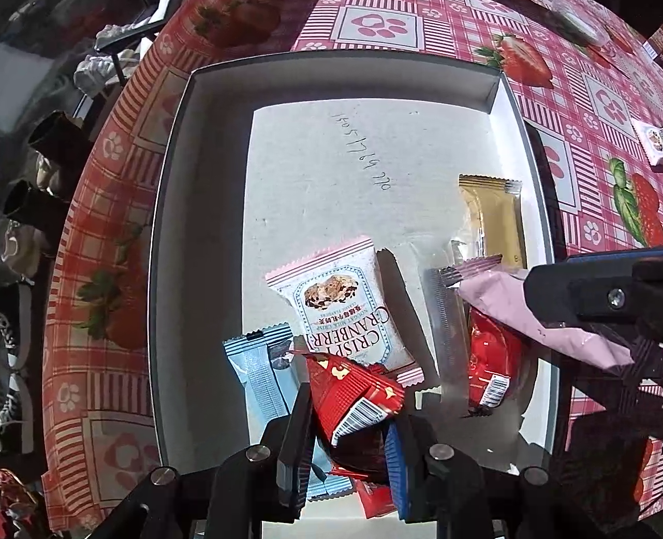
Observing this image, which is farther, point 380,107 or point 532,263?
point 380,107

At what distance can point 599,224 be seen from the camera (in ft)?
0.587

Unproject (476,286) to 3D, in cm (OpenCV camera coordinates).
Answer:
(6.5, 0.6, 13.4)

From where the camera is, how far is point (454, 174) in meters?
0.183

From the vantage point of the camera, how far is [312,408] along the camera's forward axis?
10.3cm

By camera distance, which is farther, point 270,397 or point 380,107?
point 380,107

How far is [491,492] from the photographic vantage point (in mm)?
58

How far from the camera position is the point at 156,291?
0.478ft

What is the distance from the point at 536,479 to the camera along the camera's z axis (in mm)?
55

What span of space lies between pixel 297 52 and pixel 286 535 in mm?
288

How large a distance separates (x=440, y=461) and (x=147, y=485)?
0.077 meters

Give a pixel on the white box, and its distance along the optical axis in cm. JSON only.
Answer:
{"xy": [174, 176], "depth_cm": 16.5}

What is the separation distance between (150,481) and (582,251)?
0.865 ft

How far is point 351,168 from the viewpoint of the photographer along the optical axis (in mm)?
186

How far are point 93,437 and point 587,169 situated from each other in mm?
406

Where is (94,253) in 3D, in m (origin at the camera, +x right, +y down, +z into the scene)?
(-0.140, -0.015, 0.151)

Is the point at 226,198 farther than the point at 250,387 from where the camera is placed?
Yes

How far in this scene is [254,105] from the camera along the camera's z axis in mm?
197

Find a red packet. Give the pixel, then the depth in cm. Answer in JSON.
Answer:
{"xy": [355, 399], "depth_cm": 9.7}
